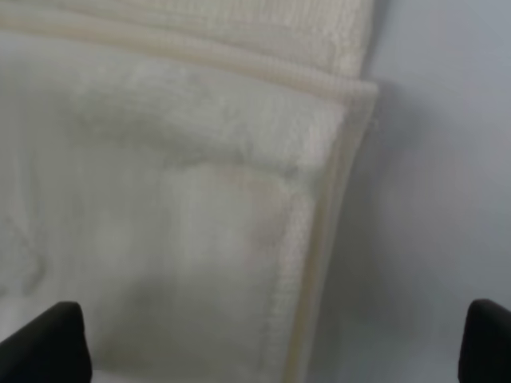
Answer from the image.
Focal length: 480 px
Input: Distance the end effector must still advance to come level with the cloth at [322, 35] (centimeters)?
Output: 1.9
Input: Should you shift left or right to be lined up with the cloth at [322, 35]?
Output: right
